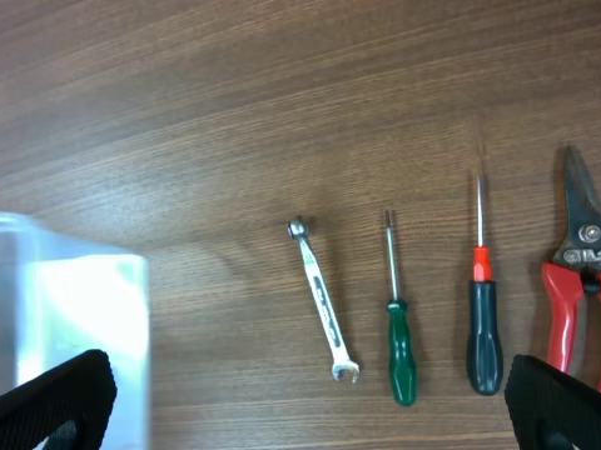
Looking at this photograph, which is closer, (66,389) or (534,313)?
(66,389)

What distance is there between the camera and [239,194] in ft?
1.078

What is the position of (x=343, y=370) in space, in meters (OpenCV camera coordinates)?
(0.033, 0.109, 0.304)

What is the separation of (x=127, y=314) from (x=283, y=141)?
200mm

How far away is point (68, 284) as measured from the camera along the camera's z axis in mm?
370

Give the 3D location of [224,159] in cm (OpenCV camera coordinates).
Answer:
(-6.2, -5.4, 33.3)

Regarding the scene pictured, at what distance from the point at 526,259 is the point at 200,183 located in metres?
0.252

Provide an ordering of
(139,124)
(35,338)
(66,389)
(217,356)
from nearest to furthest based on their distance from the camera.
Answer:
(66,389) → (217,356) → (139,124) → (35,338)

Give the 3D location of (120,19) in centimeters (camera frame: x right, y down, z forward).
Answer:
(-15.9, -18.3, 36.0)

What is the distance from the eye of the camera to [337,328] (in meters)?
0.296

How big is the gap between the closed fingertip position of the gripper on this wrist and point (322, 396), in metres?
0.235

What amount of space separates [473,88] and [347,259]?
153mm

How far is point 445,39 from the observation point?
29.0 cm

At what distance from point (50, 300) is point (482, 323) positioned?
365 millimetres

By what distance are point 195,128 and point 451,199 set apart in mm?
211

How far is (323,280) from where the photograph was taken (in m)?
0.293

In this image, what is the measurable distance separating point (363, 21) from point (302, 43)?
49mm

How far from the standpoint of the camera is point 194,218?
338 mm

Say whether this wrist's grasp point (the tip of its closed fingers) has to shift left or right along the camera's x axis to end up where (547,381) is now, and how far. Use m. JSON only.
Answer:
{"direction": "right", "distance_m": 0.047}

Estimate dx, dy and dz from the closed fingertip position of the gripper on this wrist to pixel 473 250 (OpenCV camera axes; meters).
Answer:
(0.117, -0.017, 0.179)

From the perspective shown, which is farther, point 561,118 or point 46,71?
point 46,71

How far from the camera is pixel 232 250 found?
0.329 meters

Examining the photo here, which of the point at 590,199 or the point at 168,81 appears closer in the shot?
the point at 590,199

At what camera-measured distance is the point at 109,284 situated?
1.176 feet

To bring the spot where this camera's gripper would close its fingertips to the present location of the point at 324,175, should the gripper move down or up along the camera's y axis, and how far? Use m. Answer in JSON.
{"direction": "up", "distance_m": 0.072}

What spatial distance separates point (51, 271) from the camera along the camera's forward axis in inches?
14.73

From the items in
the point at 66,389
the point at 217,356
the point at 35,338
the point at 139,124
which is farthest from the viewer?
the point at 35,338
